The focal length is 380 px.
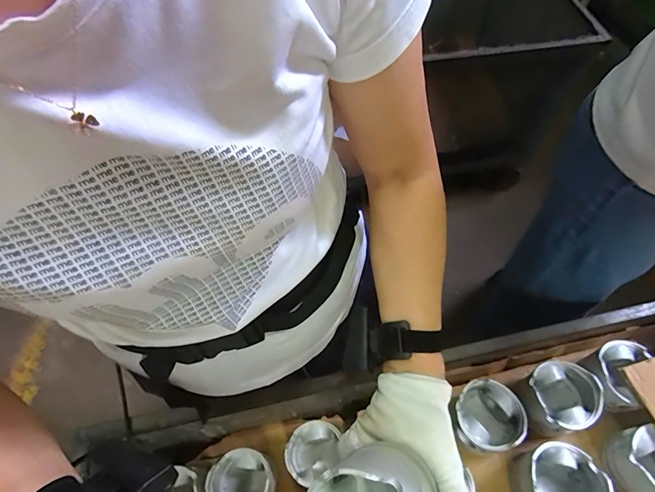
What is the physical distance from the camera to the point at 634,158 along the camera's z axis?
1.334ft

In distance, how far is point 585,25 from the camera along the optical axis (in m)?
0.998

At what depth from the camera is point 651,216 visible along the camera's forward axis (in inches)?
16.34

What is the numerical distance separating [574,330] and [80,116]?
2.187 ft

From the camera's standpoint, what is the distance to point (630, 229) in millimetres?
444

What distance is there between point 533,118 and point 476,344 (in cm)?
106.7

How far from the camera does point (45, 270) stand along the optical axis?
0.205 m

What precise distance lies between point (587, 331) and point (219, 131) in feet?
2.051

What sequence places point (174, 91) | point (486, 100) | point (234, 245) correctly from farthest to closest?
point (486, 100) > point (234, 245) > point (174, 91)

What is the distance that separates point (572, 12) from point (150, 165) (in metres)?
1.291

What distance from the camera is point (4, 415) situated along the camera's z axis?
12.56 inches

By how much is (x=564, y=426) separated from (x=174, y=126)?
1.933ft

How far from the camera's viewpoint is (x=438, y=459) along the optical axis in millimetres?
326

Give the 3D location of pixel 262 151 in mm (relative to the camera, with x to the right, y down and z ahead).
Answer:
(-35, -52, 213)

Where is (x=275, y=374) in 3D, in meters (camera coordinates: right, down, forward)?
(-0.055, 0.139, 0.419)

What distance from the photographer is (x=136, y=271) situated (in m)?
0.223

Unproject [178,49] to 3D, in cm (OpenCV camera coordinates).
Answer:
(-6.5, -8.6, 17.2)

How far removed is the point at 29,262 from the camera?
0.658 ft

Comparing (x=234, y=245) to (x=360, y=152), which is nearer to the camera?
(x=234, y=245)

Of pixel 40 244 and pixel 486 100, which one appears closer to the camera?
pixel 40 244

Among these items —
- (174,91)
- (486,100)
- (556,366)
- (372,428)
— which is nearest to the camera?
(174,91)

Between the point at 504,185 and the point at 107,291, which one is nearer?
the point at 107,291

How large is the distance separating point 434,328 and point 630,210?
29.5 centimetres
